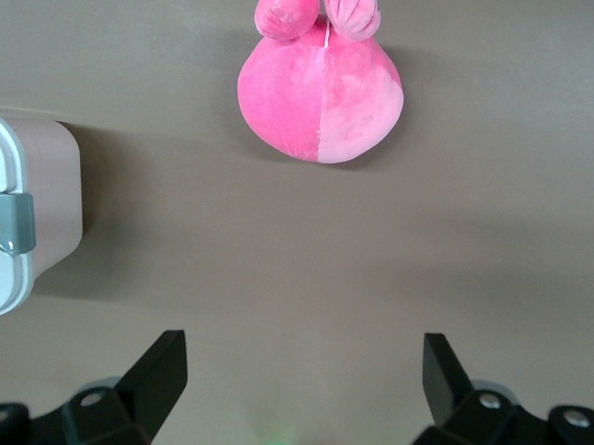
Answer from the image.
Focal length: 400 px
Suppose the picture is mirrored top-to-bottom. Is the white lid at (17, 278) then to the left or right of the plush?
left

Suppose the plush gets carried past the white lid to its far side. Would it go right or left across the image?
left

